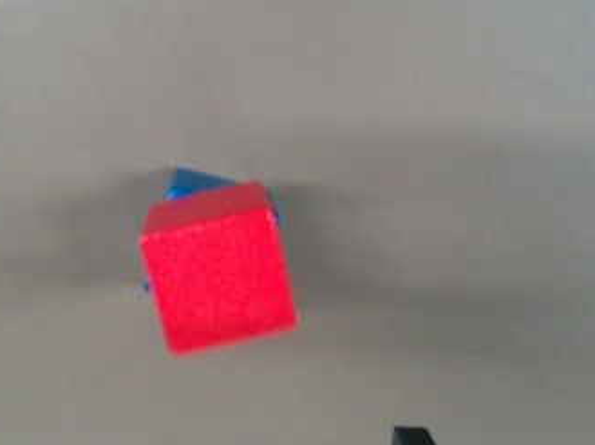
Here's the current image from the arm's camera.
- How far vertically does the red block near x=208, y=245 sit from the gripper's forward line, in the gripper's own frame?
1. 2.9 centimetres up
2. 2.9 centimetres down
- 1
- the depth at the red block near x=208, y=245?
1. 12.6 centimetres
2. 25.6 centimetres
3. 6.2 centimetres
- 2
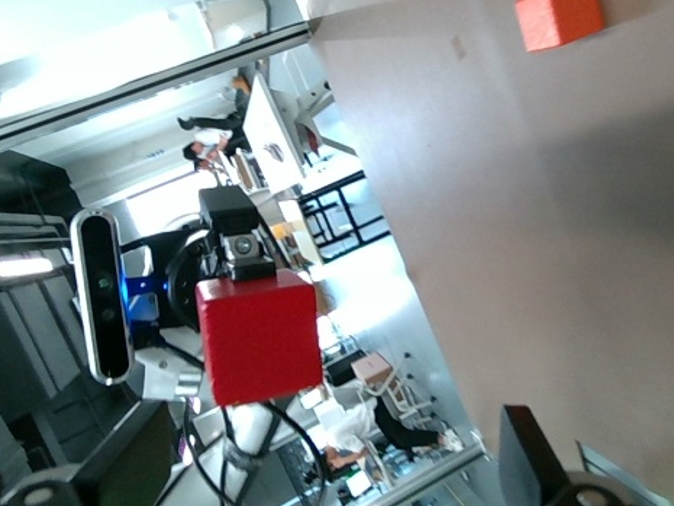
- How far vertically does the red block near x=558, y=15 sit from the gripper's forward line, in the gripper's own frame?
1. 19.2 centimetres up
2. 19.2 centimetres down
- 1
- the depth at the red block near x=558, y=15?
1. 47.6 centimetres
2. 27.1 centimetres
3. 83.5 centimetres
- 1
